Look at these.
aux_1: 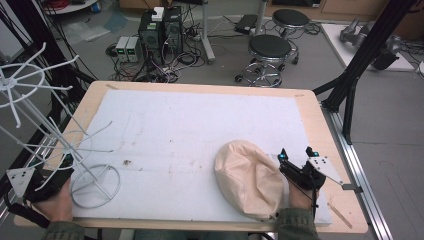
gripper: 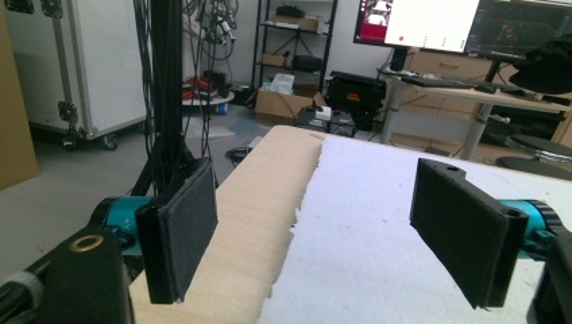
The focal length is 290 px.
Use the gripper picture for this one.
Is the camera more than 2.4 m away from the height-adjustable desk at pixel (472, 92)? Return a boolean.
false

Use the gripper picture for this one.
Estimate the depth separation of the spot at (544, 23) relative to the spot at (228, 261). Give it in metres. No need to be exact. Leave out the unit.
1.3

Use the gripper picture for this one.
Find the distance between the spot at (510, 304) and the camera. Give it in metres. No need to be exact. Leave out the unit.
0.2

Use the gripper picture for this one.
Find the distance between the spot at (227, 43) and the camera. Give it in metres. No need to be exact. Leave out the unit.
3.1

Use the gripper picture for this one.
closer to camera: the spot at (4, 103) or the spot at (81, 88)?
spot at (4, 103)

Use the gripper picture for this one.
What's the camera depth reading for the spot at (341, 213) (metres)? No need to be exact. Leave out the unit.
0.3

